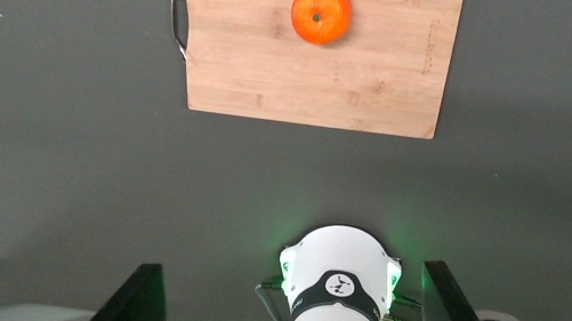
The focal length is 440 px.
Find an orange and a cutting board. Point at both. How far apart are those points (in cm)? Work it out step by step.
Orange: pixel (321, 7), depth: about 47.1 cm
Cutting board: pixel (377, 79), depth: about 55.3 cm
Difference in the image plane: about 9.8 cm
Depth difference = 55.3 - 47.1 = 8.2 cm
Distance = sqrt(difference in the image plane^2 + depth difference^2) = sqrt(9.8^2 + 8.2^2) = 12.8 cm
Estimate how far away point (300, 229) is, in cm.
66.6
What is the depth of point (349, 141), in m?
0.602
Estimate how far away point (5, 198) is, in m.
0.693
